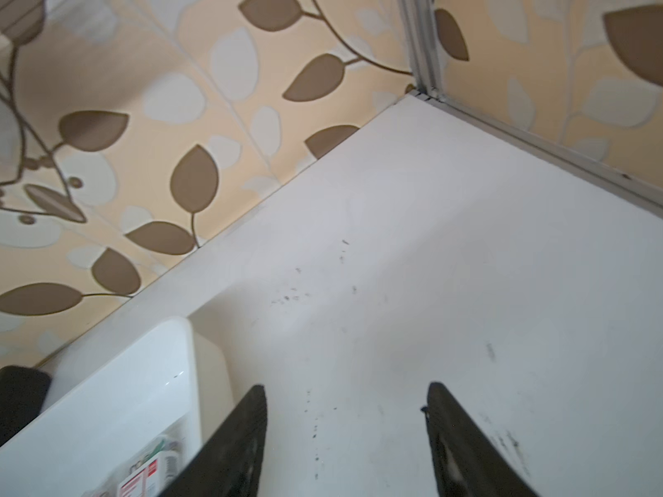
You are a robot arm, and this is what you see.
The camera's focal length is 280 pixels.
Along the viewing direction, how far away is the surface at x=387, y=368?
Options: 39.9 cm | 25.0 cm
25.0 cm

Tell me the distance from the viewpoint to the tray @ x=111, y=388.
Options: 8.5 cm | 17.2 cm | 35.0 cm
35.0 cm

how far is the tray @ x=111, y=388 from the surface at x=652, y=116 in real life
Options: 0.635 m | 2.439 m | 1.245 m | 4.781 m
0.635 m

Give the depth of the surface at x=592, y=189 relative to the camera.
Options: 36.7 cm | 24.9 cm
24.9 cm

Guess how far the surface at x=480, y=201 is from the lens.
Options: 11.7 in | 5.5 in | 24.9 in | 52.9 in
11.7 in

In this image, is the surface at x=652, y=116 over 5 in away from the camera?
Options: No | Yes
Yes

